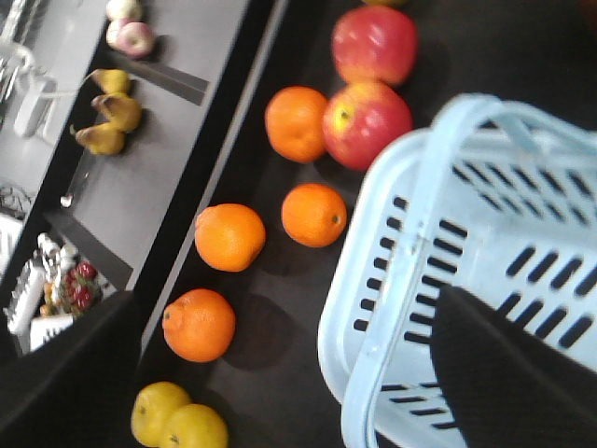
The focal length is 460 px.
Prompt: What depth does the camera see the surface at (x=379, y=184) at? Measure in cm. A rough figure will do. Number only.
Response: 34

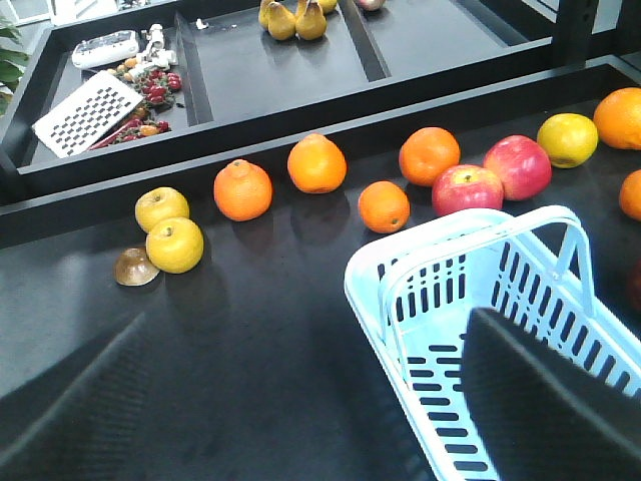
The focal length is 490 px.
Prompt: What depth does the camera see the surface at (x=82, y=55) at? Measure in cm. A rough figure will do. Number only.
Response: 123

